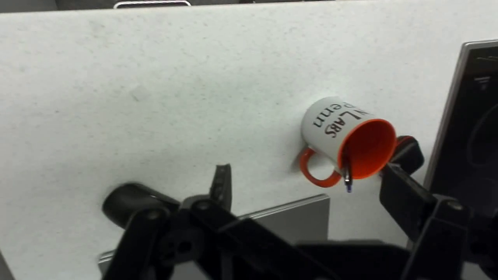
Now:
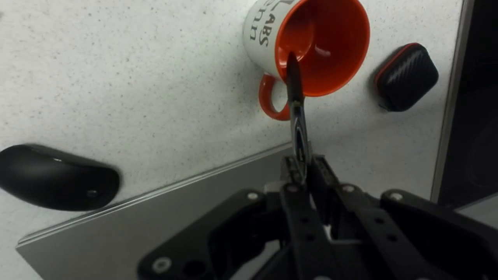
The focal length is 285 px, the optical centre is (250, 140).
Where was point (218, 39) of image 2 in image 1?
[281, 121]
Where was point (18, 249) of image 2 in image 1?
[99, 264]
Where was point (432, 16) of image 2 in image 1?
[422, 118]
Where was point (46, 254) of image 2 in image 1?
hidden
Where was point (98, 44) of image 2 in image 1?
[203, 118]
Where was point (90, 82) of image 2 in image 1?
[189, 142]
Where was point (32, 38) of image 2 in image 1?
[162, 110]
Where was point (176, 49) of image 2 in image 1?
[252, 126]
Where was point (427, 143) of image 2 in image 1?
hidden
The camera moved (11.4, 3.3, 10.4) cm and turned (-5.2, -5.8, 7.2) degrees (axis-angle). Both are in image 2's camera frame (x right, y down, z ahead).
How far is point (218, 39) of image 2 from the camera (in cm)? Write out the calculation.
Same point in image 1: (281, 121)
Lens distortion: small
Without the rotation = (281, 121) rotated by (5.2, 5.8, -7.2) degrees = (307, 89)
Disparity in x = 307 - 218 = 89 px
Pixels from centre = 307 - 250 = 57 px
Depth = (focal length * move right - pixels from centre * move ahead) / disparity = (285 * 11.4 - 57 * 10.4) / 89 = (3249 - 592.8) / 89 = 2656.2 / 89 = 29.8 cm
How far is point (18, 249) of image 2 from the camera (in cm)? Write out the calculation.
Same point in image 1: (99, 264)
Lens distortion: small
Without the rotation = (99, 264) rotated by (5.2, 5.8, -7.2) degrees = (152, 244)
Disparity in x = 152 - 18 = 134 px
Pixels from centre = 152 - 250 = -98 px
Depth = (focal length * move right - pixels from centre * move ahead) / disparity = (285 * 11.4 - (-98) * 10.4) / 134 = (3249 - (-1019.2)) / 134 = 4268.2 / 134 = 31.9 cm
